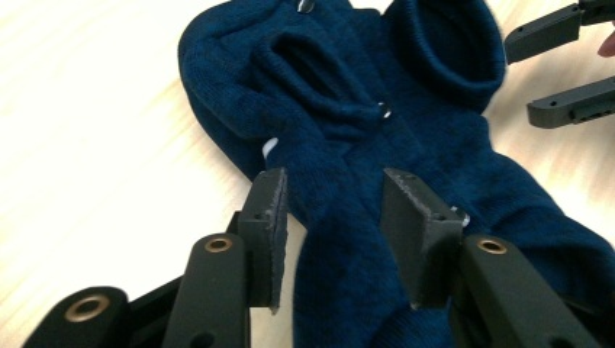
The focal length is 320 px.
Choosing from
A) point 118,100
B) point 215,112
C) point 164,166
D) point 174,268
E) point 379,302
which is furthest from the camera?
point 118,100

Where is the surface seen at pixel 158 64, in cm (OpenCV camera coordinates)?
(-12.2, -9.0, 25.7)

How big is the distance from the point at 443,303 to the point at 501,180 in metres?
0.132

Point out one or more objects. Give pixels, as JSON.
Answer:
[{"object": "blue fabric", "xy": [327, 145]}]

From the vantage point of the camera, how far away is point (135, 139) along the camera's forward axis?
230 millimetres

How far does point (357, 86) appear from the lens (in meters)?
0.188

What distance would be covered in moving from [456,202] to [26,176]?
28.5cm

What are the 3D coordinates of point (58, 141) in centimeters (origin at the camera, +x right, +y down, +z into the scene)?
(-18.3, -2.4, 23.0)

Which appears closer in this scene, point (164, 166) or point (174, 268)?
point (174, 268)

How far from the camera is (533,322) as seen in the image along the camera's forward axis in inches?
1.89

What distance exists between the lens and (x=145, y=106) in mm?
241

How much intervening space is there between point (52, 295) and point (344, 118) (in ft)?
0.679

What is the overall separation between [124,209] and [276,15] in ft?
0.535

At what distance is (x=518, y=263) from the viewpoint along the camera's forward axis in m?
0.062

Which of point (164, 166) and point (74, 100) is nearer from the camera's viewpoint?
point (164, 166)

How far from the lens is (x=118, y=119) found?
0.236 m

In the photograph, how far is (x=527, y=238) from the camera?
0.520 ft

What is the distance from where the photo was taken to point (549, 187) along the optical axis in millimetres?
219
